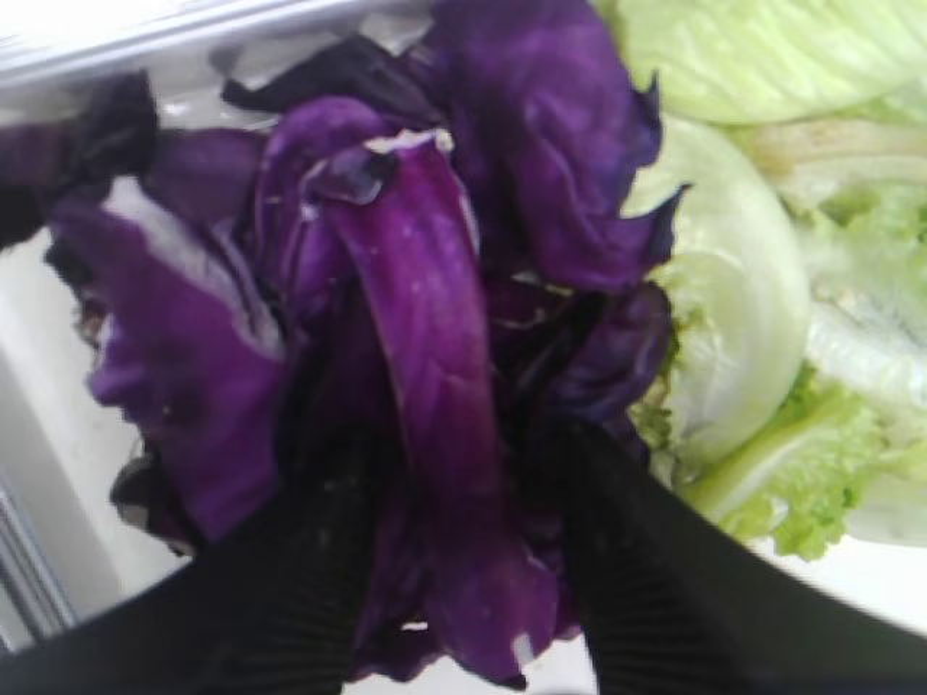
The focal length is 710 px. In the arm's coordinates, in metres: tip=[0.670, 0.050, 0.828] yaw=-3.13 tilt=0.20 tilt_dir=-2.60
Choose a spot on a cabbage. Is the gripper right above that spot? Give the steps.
Cabbage: pixel (436, 364)
Going straight down, the gripper lands at: (470, 478)
Offset right in the image ≈ -0.006 m
Offset up in the image ≈ 0.023 m
Image right, in the arm's axes = (cos(yaw), sin(yaw)) = (cos(-3.13), sin(-3.13)) = (-1.000, -0.012)
Image up, in the arm's axes = (-sin(yaw), cos(yaw)) = (0.012, -1.000)
Move = offset right × image right + offset up × image up = -0.006 × (-1.000, -0.012) + 0.023 × (0.012, -1.000) = (0.006, -0.023) m
Goal = tip + move = (0.670, 0.050) + (0.006, -0.023) = (0.676, 0.027) m
Length of the move = √(0.006² + (-0.023)²) = 0.024 m
Lined up (within 0.02 m)? 0.024 ≥ 0.02, so no
